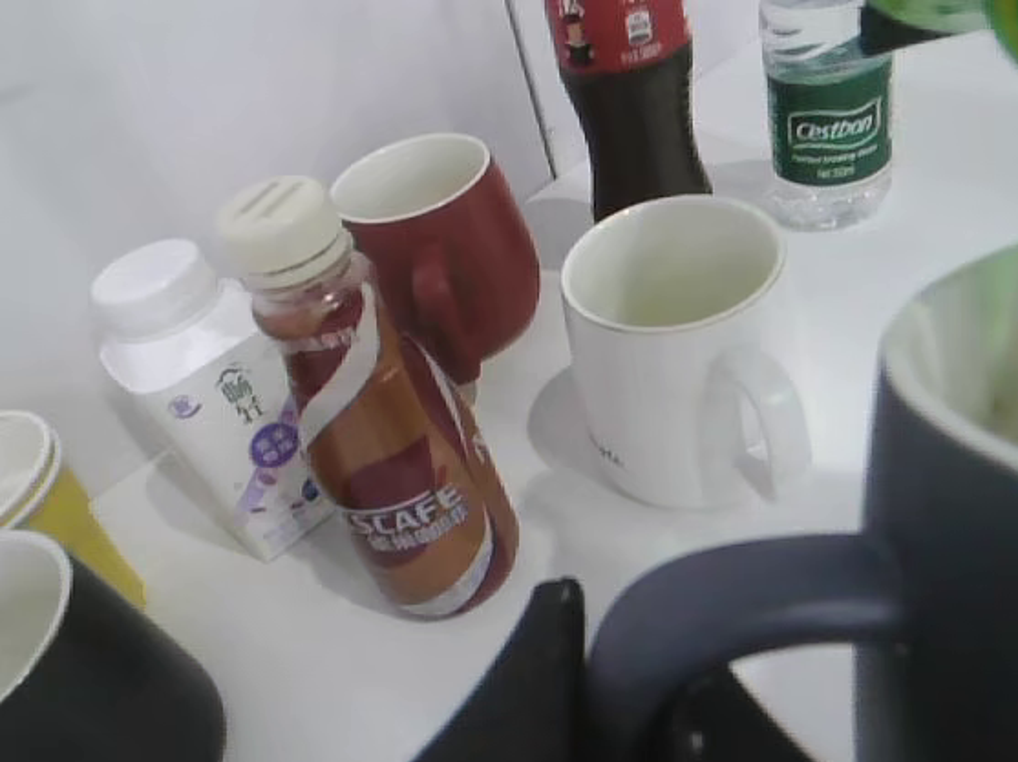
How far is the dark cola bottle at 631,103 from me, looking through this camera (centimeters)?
40.1 centimeters
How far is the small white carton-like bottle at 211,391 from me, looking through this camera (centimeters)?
32.5 centimeters
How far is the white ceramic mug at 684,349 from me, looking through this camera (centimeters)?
29.2 centimeters
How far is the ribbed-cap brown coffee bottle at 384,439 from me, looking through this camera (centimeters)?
27.7 centimeters
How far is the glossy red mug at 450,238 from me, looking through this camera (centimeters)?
39.9 centimeters
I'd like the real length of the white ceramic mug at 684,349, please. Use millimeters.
119 millimeters
